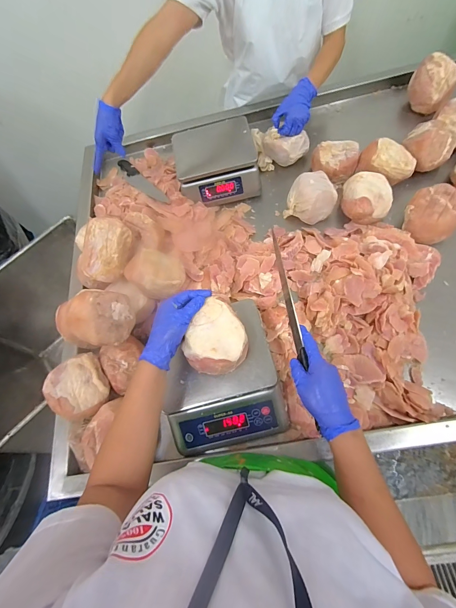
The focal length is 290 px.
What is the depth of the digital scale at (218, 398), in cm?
58.8
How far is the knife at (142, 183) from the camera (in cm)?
90.2
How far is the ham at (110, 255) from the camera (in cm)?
70.4
